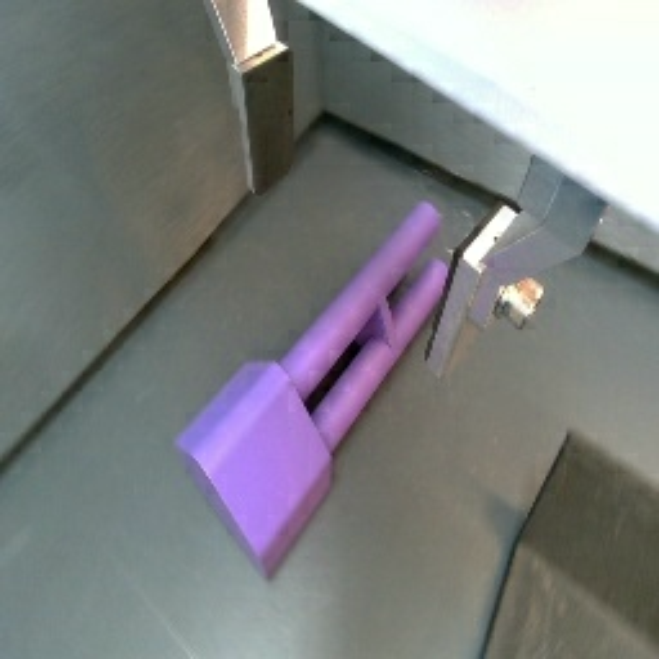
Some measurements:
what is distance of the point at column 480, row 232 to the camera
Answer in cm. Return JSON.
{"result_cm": 10.8}
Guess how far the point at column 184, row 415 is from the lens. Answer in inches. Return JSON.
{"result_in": 8.0}
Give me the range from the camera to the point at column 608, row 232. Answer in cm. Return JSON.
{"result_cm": 23.1}
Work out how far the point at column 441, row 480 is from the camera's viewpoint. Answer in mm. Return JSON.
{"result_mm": 185}
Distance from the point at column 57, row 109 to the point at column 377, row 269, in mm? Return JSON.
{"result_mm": 171}
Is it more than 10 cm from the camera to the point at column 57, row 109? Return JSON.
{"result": true}
